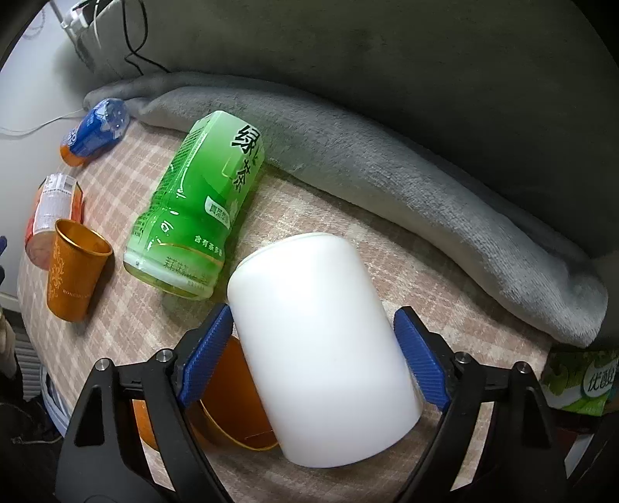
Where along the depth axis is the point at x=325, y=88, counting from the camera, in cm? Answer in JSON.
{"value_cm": 14.5}
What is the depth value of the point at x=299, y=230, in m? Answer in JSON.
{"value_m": 0.168}
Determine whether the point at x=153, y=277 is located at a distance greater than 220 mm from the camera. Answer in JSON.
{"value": false}
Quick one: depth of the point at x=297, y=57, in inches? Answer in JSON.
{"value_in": 5.1}
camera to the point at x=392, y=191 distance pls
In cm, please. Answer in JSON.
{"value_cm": 12.6}
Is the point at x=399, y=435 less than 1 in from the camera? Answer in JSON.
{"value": false}
